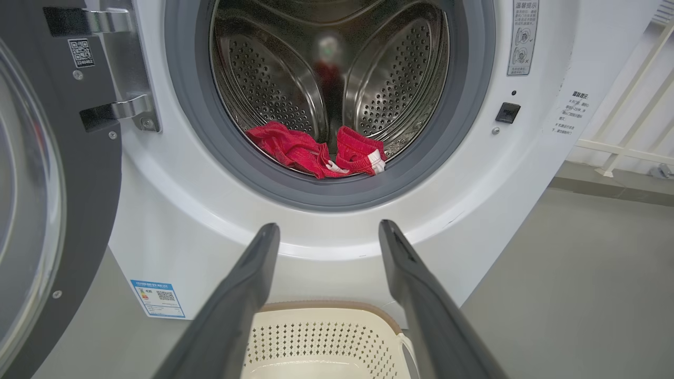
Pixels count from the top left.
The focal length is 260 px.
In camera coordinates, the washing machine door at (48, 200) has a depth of 18 cm.
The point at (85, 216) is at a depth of 21 cm.
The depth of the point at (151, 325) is 45 cm.
